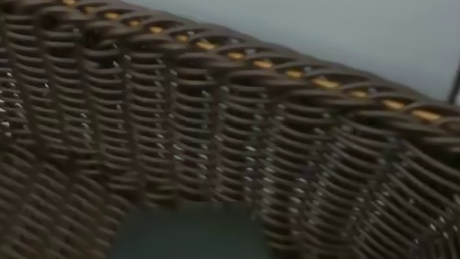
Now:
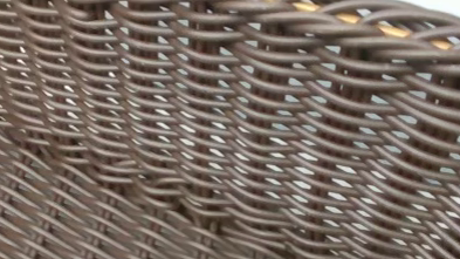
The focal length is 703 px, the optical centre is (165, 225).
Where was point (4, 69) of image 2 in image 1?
[31, 100]
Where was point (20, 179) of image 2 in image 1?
[45, 188]
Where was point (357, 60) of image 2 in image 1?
[302, 104]
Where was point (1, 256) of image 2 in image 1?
[32, 251]
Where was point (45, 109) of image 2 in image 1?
[64, 131]
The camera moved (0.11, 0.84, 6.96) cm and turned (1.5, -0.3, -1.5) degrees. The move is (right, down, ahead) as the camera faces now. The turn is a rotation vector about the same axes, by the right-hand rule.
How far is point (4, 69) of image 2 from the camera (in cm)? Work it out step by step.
Same point in image 1: (31, 100)
Lens distortion: small
With the camera's turn undone = (31, 100) rotated by (-1.5, 0.3, 1.5) degrees = (38, 116)
Shift in y = 116 - 69 = 47 px
Pixels from centre = 116 - 225 = -109 px
Depth = (focal length * move down - pixels from centre * move ahead) / shift = (703 * 0.84 - (-109) * 6.96) / 47 = (590.52 - (-758.64)) / 47 = 1349.16 / 47 = 28.7 cm
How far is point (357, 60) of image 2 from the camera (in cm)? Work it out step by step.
Same point in image 1: (302, 104)
Lens distortion: small
With the camera's turn undone = (302, 104) rotated by (-1.5, 0.3, 1.5) degrees = (308, 126)
Shift in y = 126 - 60 = 66 px
Pixels from centre = 126 - 225 = -99 px
Depth = (focal length * move down - pixels from centre * move ahead) / shift = (703 * 0.84 - (-99) * 6.96) / 66 = (590.52 - (-689.04)) / 66 = 1279.56 / 66 = 19.4 cm
